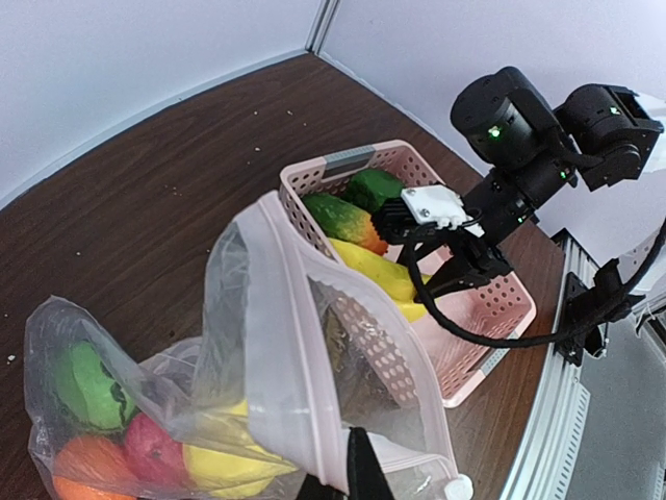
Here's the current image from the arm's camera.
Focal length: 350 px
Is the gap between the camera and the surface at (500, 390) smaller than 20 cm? nope
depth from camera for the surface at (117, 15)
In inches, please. approximately 11.6 in
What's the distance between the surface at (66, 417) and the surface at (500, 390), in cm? approximately 48.4 cm
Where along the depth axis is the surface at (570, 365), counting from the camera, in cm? approximately 48.3 cm
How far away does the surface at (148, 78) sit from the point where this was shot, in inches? approximately 16.4 in
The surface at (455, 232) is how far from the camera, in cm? approximately 30.2 cm
